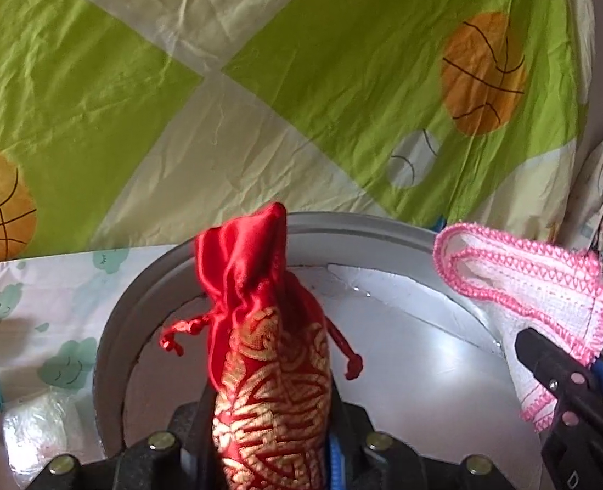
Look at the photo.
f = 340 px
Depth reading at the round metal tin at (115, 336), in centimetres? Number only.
13.8
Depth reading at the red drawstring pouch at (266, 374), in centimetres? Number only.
8.1
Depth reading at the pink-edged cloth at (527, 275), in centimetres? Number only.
12.8
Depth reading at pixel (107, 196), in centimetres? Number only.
28.1
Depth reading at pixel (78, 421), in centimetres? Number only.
13.5
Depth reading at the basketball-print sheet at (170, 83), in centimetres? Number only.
23.8
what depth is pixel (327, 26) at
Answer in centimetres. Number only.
25.5
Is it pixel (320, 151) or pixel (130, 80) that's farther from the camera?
pixel (320, 151)
